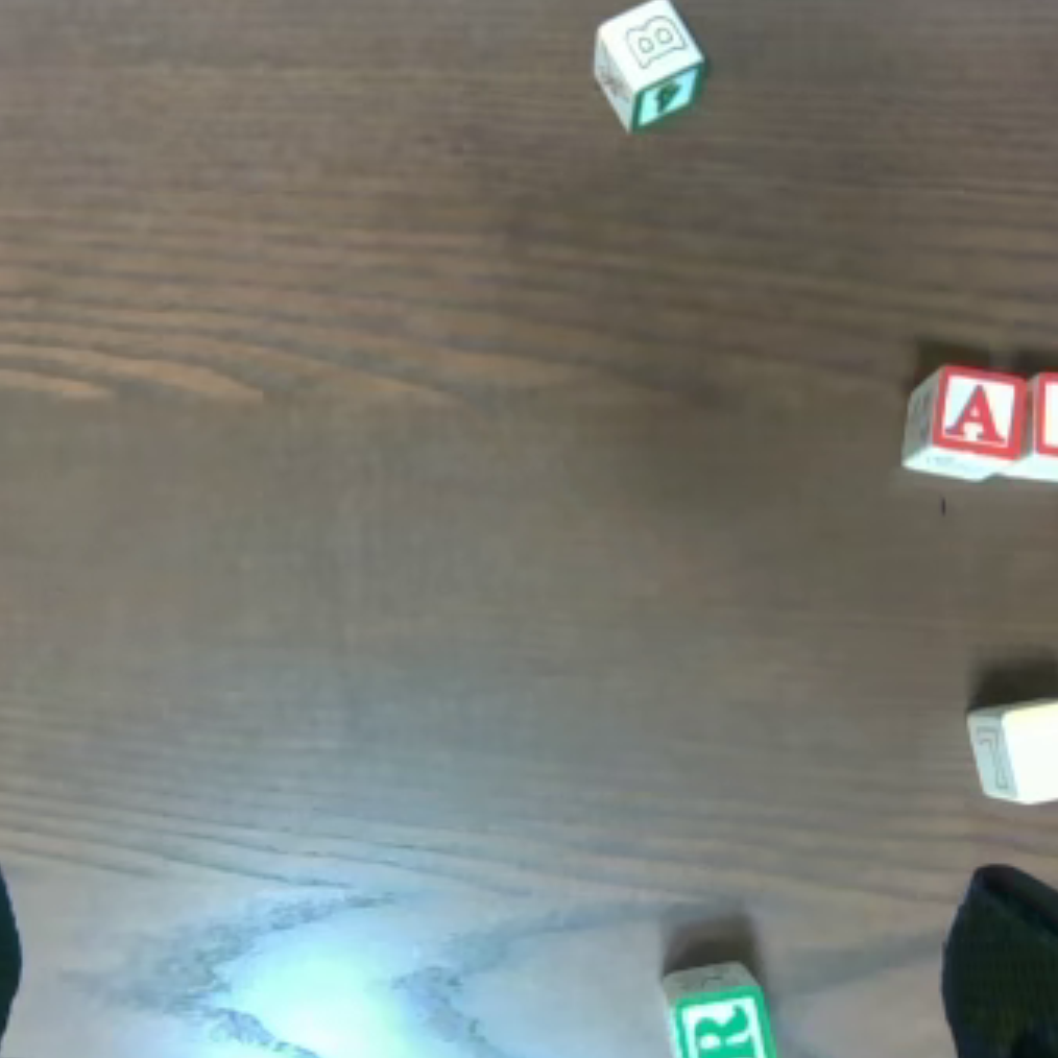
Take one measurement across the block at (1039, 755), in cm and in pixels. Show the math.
Physical size ≈ 3.2 cm
Endpoints: (1031, 702), (1047, 800)
Size in the image = √((1047 - 1031)² + (800 - 702)²) = 99 px
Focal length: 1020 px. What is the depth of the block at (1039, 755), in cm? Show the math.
Depth = focal length · physical size / size in the image = 1020 · 3.2 / 99 = 33.0 cm
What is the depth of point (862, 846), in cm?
35.5
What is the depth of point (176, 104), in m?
0.415
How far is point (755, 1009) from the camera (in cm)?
31.8
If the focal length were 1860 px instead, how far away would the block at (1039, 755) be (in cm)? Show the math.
Depth = focal length · physical size / size in the image = 1860 · 3.2 / 99 = 60.1 cm
